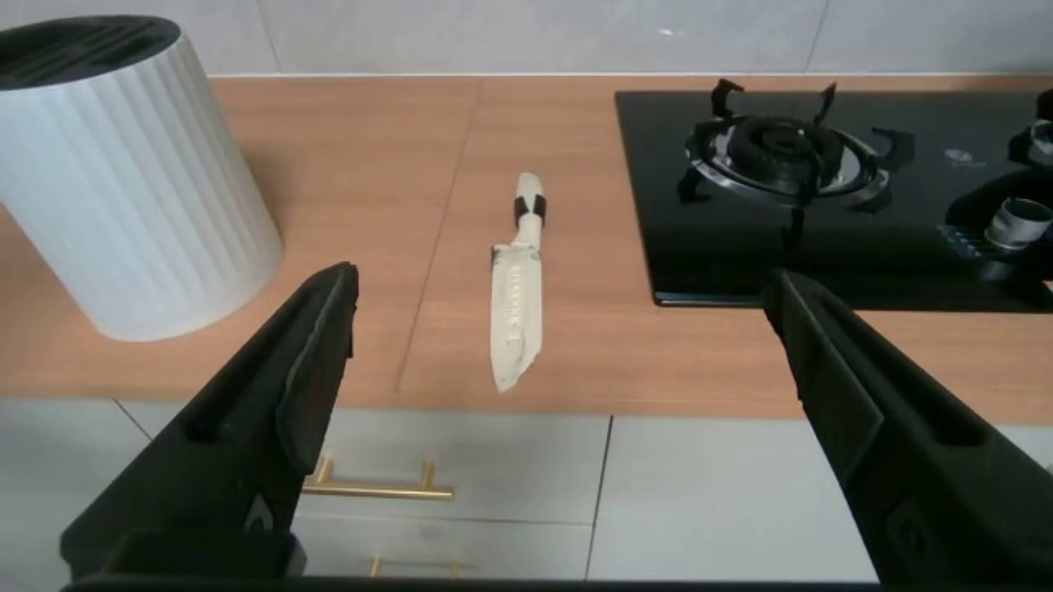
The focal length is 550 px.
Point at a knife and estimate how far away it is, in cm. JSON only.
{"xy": [517, 283], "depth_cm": 44.8}
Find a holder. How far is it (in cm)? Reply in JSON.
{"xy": [135, 173], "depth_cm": 34.1}
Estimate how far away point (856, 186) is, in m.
0.568
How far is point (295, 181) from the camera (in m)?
0.581
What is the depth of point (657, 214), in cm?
53.3
